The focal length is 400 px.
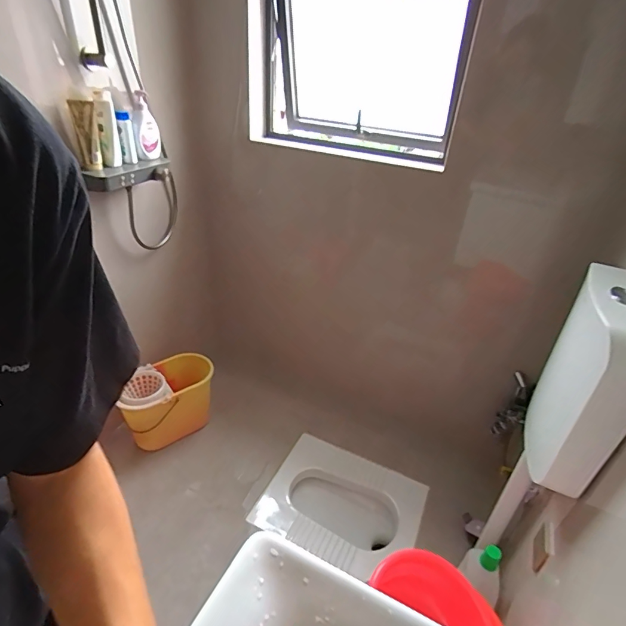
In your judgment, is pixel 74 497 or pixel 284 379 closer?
pixel 74 497

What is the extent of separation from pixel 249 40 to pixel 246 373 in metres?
1.429

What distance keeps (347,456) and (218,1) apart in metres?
1.790

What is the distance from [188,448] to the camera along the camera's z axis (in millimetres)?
1668

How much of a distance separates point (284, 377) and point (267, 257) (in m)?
0.658

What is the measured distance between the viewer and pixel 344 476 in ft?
5.490

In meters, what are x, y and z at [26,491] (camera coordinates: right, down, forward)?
(-0.233, 0.146, 0.327)

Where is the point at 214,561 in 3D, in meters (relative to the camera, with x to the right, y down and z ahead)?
(-0.329, 0.829, 1.340)

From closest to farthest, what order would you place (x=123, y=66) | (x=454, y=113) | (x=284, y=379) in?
1. (x=123, y=66)
2. (x=454, y=113)
3. (x=284, y=379)

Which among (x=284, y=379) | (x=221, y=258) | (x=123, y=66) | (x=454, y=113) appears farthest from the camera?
(x=284, y=379)

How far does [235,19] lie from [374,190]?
31.16 inches

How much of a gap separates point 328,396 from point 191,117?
4.930 ft

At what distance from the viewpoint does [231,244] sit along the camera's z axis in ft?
6.266

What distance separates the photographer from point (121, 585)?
12.23 inches

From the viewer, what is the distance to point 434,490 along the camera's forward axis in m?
1.609

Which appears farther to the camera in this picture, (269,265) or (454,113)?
(269,265)

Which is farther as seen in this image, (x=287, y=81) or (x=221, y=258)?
(x=221, y=258)

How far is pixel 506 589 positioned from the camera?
110.7 cm

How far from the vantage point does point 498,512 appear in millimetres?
1234

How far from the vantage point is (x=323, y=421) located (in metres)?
2.083

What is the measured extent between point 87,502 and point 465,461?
161.3 cm

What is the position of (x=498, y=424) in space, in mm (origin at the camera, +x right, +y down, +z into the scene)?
(658, 395, 1427)

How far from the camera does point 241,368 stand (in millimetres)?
2056
